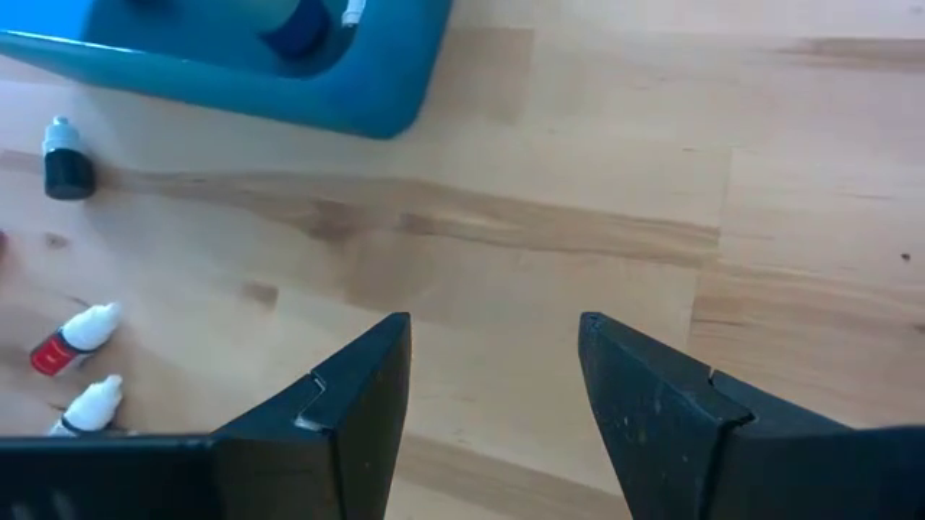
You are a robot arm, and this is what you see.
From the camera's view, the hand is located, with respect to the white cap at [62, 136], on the right.
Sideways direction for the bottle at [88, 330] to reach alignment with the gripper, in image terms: right.
